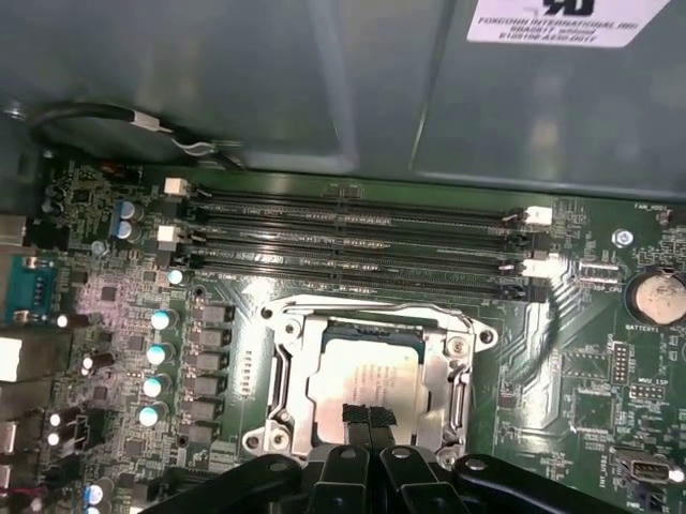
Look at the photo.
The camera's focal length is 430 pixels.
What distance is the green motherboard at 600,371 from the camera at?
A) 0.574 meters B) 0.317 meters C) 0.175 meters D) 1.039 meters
C

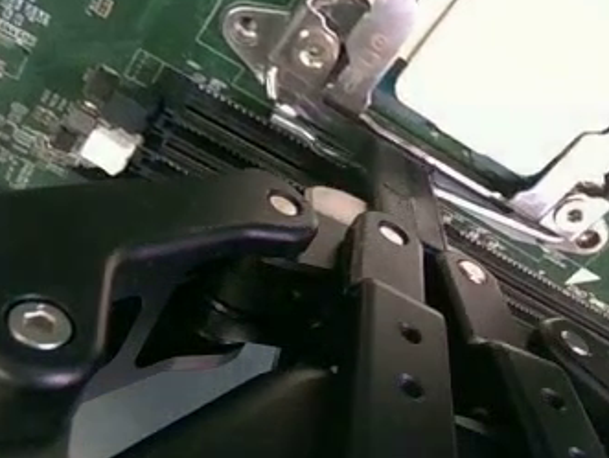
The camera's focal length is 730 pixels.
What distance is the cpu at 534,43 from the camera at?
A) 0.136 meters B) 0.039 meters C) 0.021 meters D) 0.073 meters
A

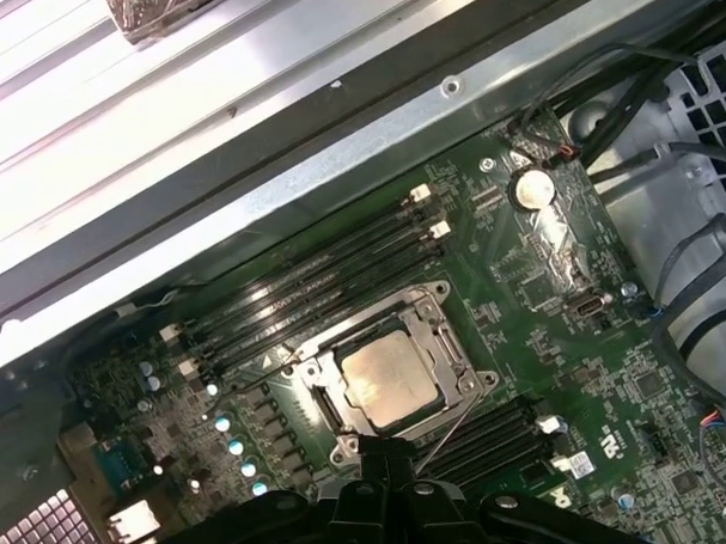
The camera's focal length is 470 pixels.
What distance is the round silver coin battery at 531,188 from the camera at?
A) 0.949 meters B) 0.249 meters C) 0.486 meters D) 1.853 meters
B

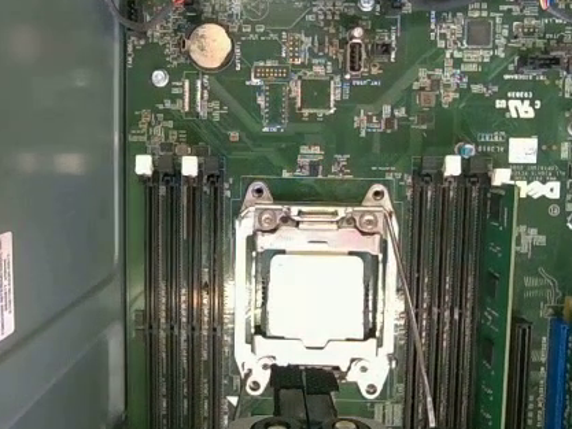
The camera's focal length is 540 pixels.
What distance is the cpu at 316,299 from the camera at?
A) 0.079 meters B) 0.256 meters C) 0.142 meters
B

